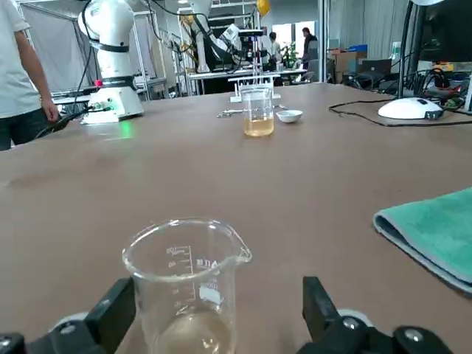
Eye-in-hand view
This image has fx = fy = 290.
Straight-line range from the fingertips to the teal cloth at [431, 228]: 0.195 m.
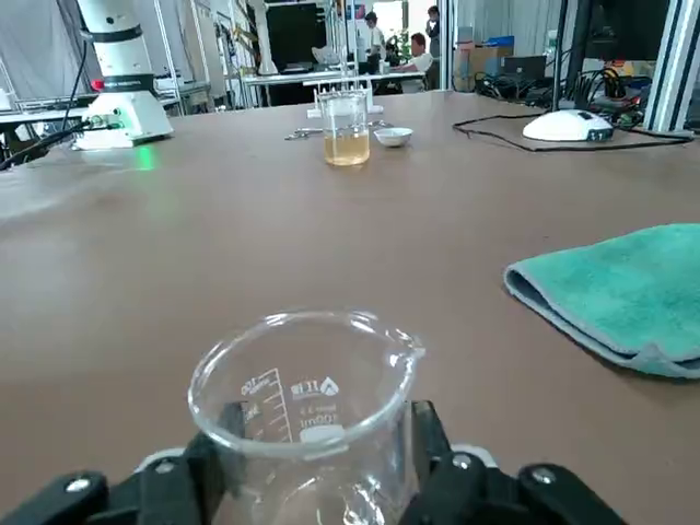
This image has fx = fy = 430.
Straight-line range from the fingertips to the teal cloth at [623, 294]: 0.187 m.
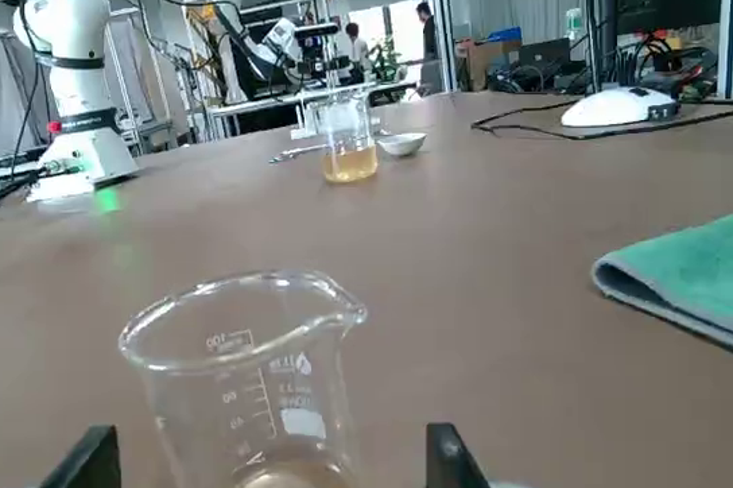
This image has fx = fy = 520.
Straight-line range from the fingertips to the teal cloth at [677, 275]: 0.199 m.
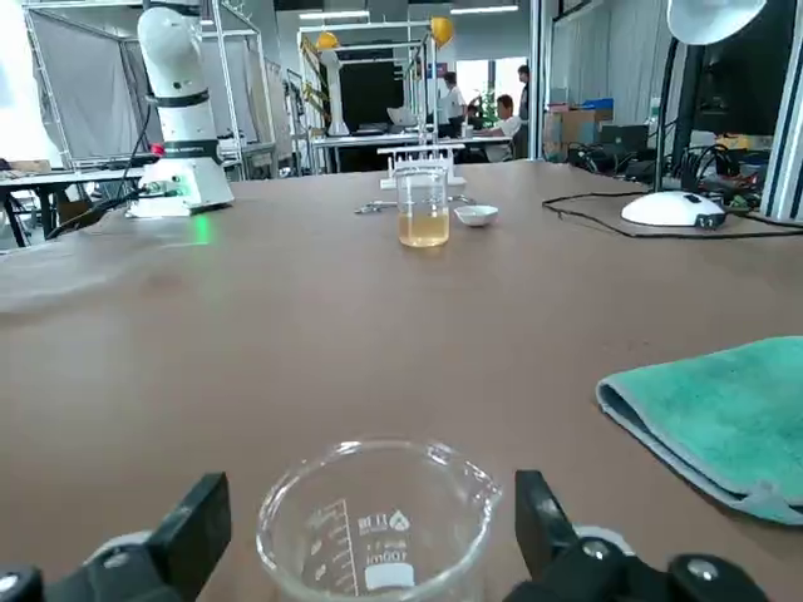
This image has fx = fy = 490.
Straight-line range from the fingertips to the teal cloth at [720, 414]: 0.194 m.
